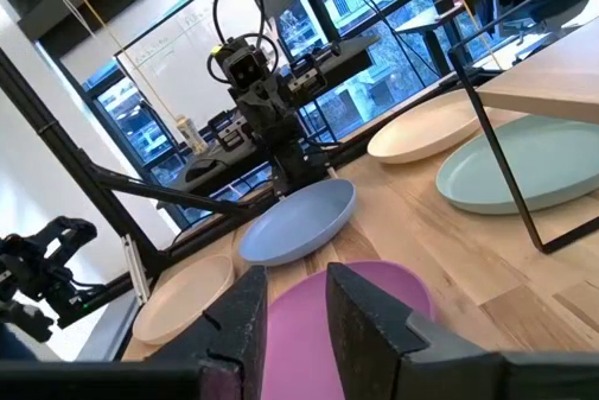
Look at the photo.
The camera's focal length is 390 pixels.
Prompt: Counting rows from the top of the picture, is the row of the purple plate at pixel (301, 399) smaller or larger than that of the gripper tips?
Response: larger

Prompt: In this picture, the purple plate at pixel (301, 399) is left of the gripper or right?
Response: right

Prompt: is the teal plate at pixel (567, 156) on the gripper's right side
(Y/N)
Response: Y

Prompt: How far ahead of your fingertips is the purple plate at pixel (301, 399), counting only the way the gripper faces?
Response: 14.9 cm

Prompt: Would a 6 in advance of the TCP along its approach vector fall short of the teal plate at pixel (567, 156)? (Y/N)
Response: Y

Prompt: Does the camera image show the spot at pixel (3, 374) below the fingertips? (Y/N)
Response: Y

